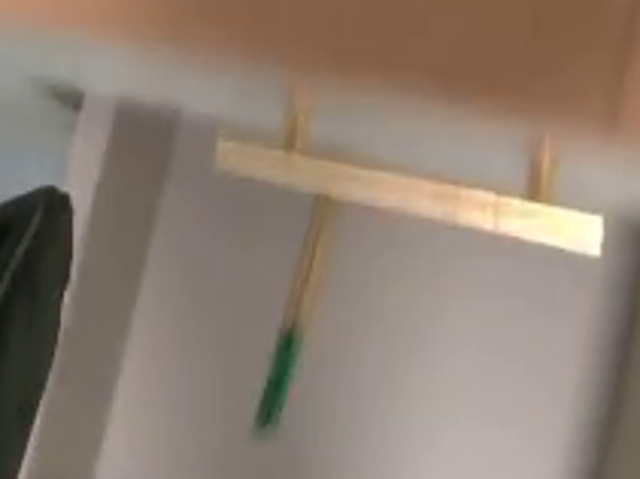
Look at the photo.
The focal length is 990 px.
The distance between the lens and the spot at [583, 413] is 25 inches.
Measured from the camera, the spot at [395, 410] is 26 inches away.
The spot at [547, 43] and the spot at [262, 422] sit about 18 inches from each other.
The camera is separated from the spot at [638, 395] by 23 inches.
